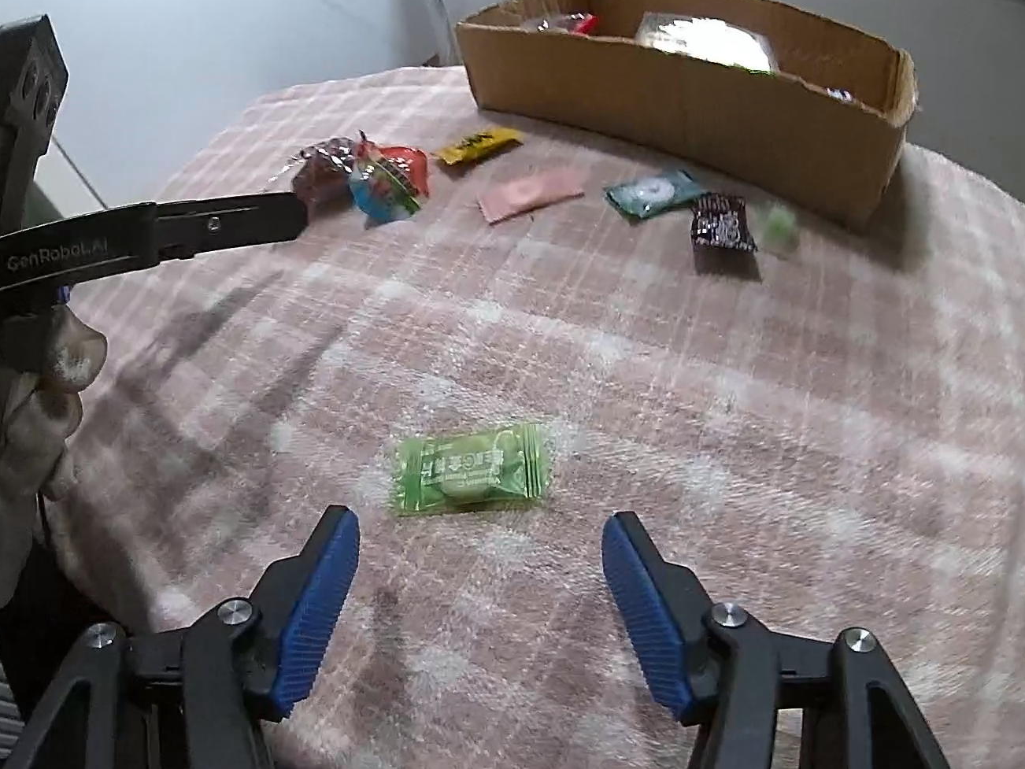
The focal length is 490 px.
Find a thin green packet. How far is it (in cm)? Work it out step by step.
Position in the image: (493, 466)
Endpoints: (394, 475), (548, 461)
Apparent size = √((548 − 394)² + (475 − 461)²) = 155 px
Physical size ≈ 5.0 cm
Depth = focal length × physical size ÷ apparent size = 490 × 5.0 ÷ 155 = 15.8 cm
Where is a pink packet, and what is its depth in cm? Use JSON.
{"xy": [527, 192], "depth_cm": 21.8}
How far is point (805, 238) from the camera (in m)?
0.171
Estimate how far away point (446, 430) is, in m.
0.161
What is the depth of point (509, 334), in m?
0.178
